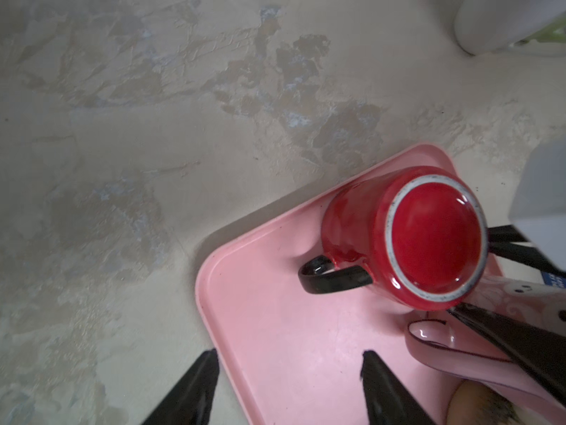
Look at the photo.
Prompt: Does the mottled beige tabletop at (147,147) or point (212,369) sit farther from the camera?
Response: The mottled beige tabletop at (147,147).

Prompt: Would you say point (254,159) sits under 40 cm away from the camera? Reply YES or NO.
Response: YES.

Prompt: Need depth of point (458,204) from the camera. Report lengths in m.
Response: 0.142 m.

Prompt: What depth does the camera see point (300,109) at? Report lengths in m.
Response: 0.224 m.

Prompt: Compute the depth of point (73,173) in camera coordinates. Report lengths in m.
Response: 0.189 m.

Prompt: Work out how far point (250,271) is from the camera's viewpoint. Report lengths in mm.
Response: 203 mm.

